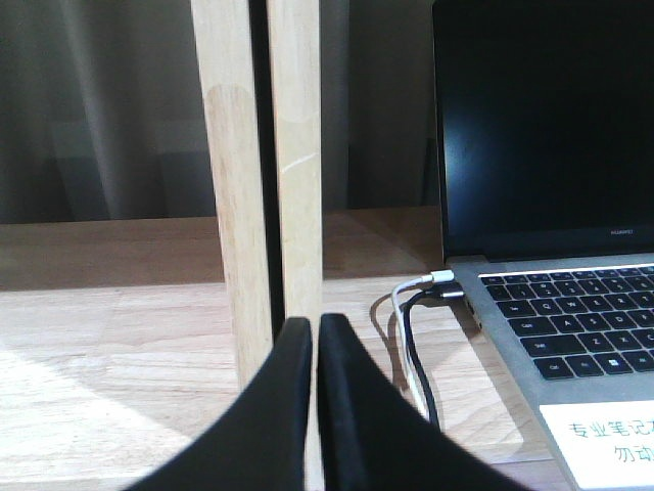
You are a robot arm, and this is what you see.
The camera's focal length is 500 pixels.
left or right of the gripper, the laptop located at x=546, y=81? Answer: right
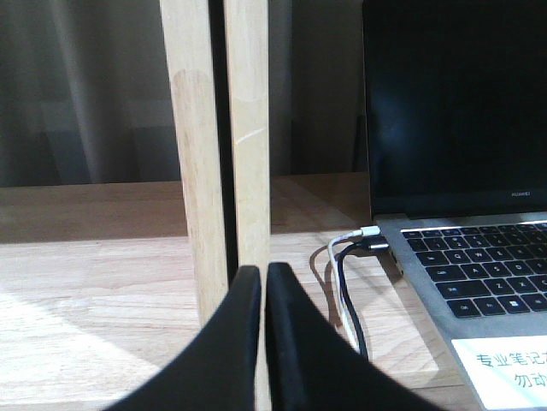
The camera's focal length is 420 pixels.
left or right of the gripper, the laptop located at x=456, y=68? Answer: right
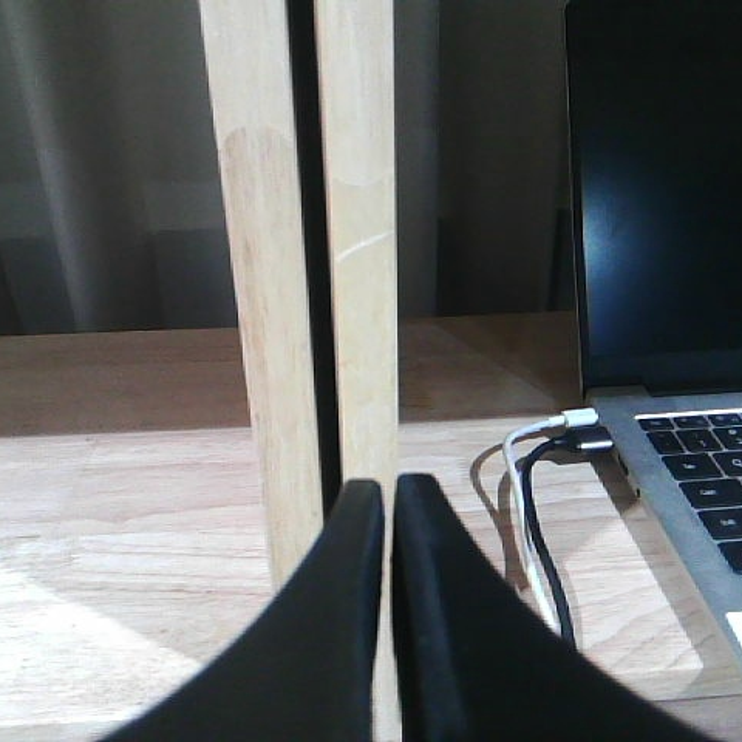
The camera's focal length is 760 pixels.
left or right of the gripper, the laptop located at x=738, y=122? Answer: right
